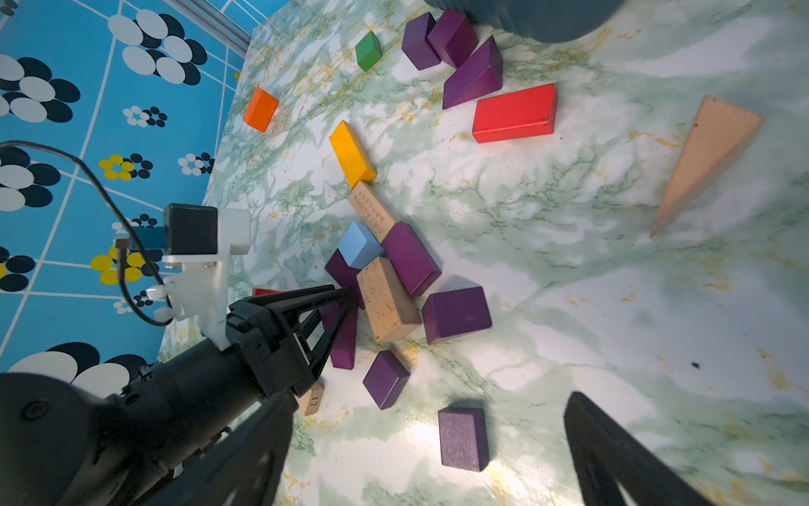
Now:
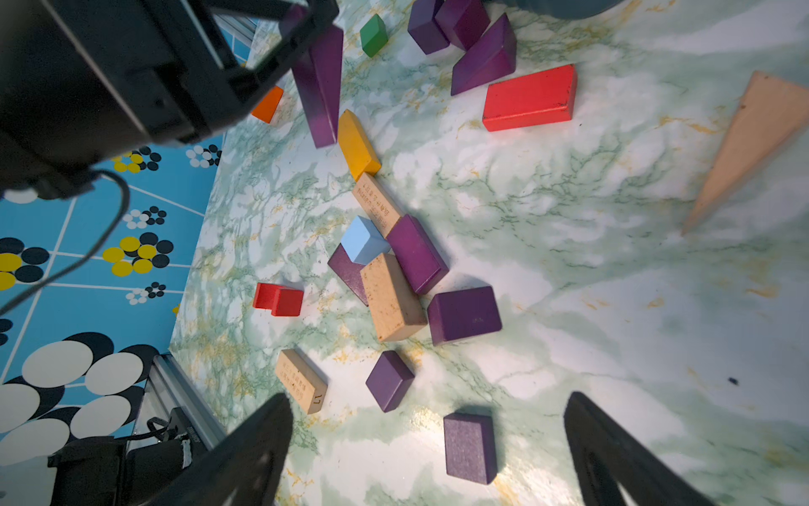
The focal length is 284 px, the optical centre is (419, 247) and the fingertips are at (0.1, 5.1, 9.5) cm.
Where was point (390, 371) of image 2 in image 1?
[387, 370]
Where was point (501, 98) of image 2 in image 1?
[489, 112]
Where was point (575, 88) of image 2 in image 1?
[555, 105]
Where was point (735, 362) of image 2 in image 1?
[697, 347]
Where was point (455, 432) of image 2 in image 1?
[449, 424]
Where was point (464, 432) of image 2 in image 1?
[458, 423]
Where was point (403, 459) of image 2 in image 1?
[399, 454]
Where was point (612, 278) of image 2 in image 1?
[590, 276]
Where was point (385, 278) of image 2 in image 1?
[381, 280]
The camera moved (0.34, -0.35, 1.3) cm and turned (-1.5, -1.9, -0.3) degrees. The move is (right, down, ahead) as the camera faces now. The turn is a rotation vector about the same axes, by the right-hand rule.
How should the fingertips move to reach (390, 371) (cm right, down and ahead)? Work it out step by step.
Match in image 1: (387, 370)
Lens distortion: small, but non-square pixels can throw off triangulation
Depth by eye ~ 21.7 cm
Right of the camera ~ -2.2 cm
Down from the camera ~ 8.9 cm
From the fingertips = (right, down, depth) - fingertips = (-2.2, 8.9, 21.7) - (0.1, 5.1, 9.5) = (-2.3, 3.8, 12.2) cm
Between the fingers? no
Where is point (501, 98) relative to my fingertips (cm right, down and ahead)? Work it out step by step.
Match in image 1: (489, 112)
Lens distortion: small
Without the rotation = (489, 112) rotated by (1.5, 1.9, 0.3) degrees = (501, 102)
Parallax in y = 102 - 98 = 4 px, too small to triangulate
Depth by eye ~ 20.7 cm
Right of the camera ~ 5.9 cm
Down from the camera ~ -10.2 cm
From the fingertips = (right, down, depth) - fingertips = (5.9, -10.2, 20.7) - (0.1, 5.1, 9.5) = (5.8, -15.3, 11.2) cm
Between the fingers? no
